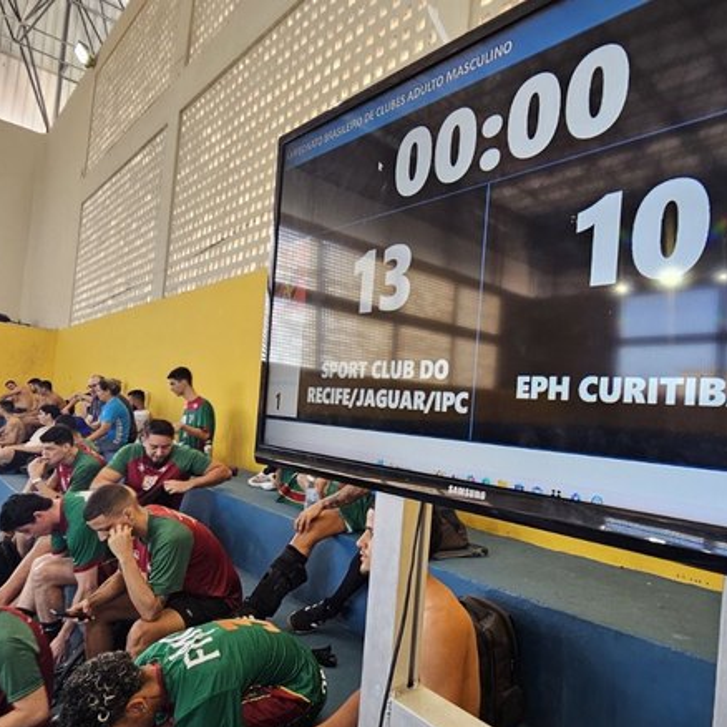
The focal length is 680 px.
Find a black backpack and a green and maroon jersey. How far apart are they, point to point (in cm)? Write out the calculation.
Black backpack: pixel (497, 664), depth: about 186.8 cm
Green and maroon jersey: pixel (229, 681), depth: about 185.8 cm
Offset across the image: about 72.8 cm
Depth offset = 186.8 - 185.8 = 1.0 cm
Straight-line distance = sqrt(offset across the image^2 + depth offset^2) = sqrt(72.8^2 + 1.0^2) = 72.8 cm
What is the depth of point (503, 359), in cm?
100.0
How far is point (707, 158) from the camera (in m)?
0.854
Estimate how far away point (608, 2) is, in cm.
94.3
